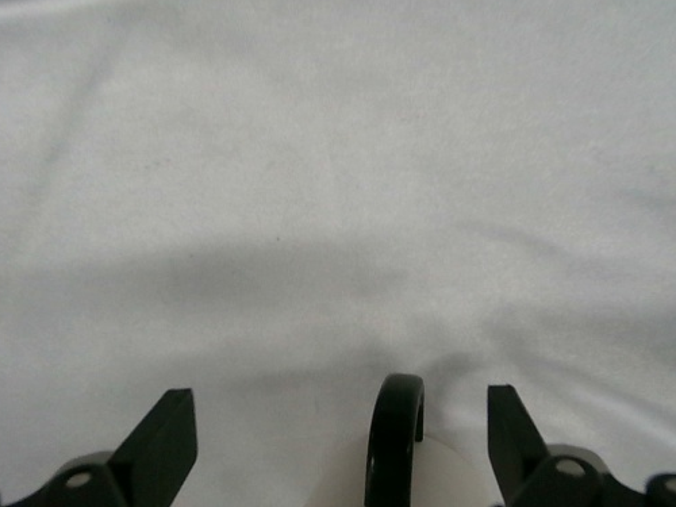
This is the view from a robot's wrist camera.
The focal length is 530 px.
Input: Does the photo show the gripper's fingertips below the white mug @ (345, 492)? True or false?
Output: False.
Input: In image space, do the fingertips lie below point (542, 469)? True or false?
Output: False.
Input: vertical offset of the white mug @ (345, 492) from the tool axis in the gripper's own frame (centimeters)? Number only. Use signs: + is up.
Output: -7.8
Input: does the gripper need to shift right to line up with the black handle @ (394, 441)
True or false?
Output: True.
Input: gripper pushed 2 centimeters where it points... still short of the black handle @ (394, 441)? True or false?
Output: True.
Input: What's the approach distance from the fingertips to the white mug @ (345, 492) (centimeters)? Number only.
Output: 6.3
